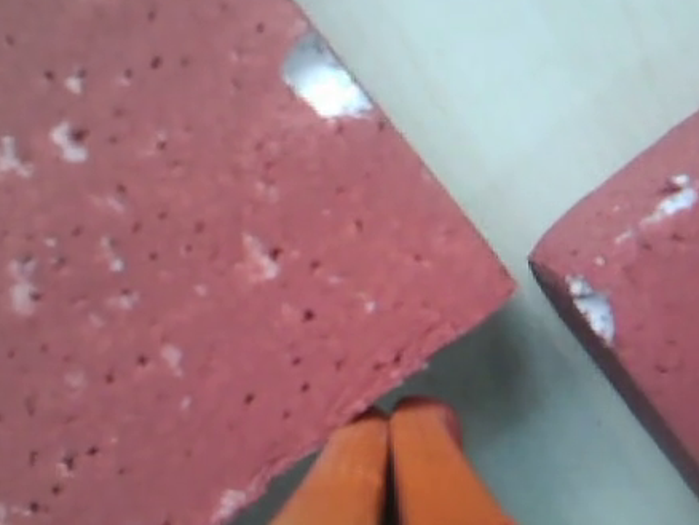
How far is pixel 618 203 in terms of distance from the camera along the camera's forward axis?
12.3 centimetres

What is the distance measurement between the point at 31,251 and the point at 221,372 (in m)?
0.031

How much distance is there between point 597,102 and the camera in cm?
15.4

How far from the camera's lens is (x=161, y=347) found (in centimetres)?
11.3

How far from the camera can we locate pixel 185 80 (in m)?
0.109

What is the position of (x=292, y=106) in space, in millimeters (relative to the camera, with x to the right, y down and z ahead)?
(-8, -22, 109)

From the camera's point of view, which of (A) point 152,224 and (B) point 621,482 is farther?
(B) point 621,482

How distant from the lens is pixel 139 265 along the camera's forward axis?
112mm

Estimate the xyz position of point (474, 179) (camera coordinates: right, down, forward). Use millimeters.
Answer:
(25, -17, 157)

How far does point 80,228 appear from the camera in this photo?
4.38 inches

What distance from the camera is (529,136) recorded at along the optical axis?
0.156 metres

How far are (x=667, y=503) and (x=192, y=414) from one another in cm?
10.9

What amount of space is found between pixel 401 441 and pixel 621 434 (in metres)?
0.083

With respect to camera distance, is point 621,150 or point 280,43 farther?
point 621,150

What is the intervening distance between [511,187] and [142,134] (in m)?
0.078

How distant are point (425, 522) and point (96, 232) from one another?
60 mm

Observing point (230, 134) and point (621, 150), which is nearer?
point (230, 134)

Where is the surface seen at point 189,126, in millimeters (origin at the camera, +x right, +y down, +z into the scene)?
(-22, -19, 109)

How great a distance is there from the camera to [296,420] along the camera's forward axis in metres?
0.113

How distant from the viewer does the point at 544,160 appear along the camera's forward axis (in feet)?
0.513

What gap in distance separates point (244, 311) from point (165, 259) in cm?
1.3
